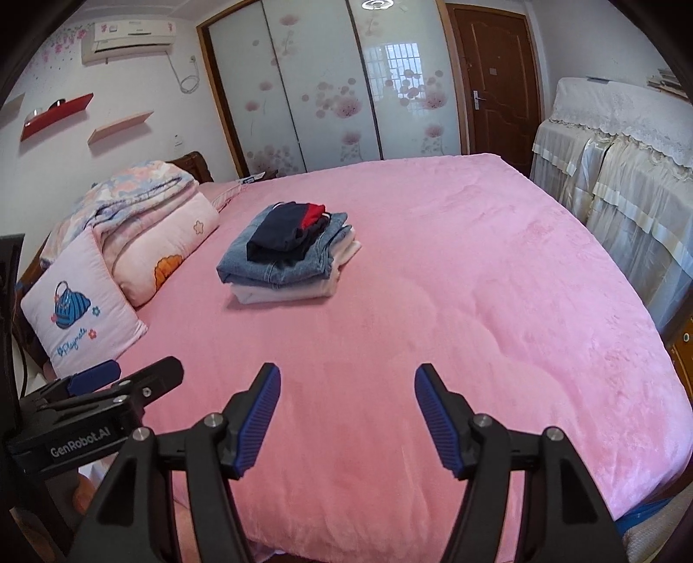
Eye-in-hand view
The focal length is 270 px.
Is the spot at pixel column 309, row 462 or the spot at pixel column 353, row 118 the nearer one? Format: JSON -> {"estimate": "spot at pixel column 309, row 462"}
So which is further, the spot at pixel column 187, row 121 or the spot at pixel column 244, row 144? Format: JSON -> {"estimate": "spot at pixel column 244, row 144"}
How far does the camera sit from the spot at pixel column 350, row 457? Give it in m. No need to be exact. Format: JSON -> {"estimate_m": 0.3}
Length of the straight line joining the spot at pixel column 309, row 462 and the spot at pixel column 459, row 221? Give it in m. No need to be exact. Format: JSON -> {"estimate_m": 0.7}
